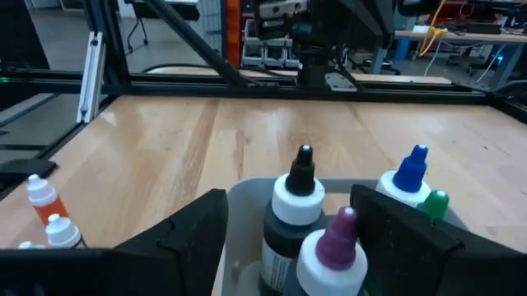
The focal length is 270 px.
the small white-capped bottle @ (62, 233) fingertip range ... 171 millimetres
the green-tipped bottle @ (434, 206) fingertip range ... 57 millimetres
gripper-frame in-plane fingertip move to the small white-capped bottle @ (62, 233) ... 150 millimetres to the left; 62 millimetres down
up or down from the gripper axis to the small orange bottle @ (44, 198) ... down
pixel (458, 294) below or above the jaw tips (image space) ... below
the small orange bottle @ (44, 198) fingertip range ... 223 millimetres
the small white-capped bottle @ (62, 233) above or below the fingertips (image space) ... below
